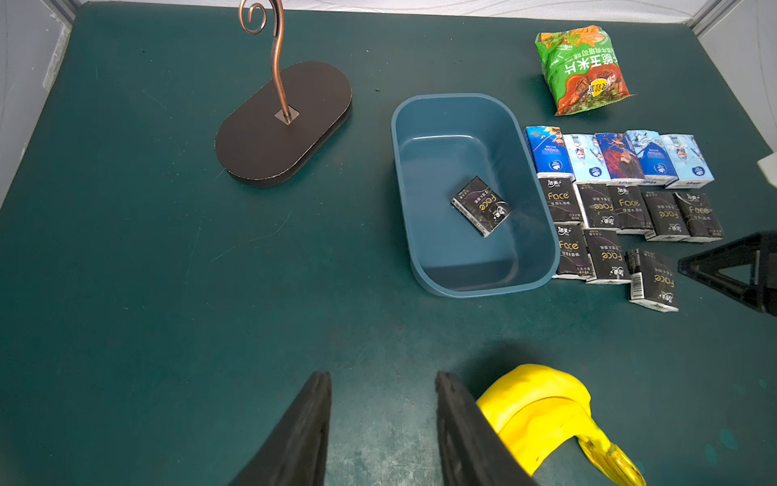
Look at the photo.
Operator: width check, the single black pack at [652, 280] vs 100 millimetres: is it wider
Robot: no
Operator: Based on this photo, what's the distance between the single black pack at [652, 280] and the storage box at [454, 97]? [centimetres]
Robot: Approximately 32.0 centimetres.
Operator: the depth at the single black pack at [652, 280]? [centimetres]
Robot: It's about 32.7 centimetres away.
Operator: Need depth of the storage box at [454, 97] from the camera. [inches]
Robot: It's about 13.7 inches away.
